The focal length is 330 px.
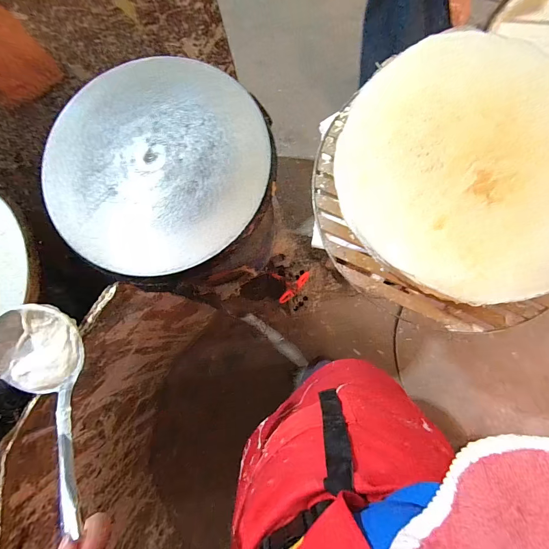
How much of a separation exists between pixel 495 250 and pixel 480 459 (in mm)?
343

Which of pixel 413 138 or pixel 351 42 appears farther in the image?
pixel 351 42

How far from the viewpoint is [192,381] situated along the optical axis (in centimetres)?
137.7

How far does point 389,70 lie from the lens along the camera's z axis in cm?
47.8

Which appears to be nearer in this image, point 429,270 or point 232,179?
point 429,270

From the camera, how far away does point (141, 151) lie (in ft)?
1.77

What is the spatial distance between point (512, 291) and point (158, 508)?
4.522ft

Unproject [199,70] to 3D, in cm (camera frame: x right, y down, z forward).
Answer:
(-13.1, -35.5, 56.8)

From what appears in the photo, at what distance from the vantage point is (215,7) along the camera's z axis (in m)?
0.76

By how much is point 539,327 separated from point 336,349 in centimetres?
79.5

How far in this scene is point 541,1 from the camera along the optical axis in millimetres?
915

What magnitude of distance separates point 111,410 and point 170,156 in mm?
773

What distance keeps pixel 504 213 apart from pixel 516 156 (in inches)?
3.22

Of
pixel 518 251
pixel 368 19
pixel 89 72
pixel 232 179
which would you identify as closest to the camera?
pixel 518 251

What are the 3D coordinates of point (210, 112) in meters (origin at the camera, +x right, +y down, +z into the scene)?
(-0.107, -0.270, 0.544)

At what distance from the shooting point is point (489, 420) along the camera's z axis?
128.8cm

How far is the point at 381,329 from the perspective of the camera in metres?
1.34

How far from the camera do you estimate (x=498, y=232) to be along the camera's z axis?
1.430 feet

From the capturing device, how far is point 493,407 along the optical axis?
4.254 feet

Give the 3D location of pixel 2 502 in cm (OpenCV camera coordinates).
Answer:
(-48.4, 40.5, 57.9)

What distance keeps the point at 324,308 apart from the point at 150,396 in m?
0.77

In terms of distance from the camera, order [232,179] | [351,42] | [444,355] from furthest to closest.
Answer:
[351,42] > [444,355] > [232,179]
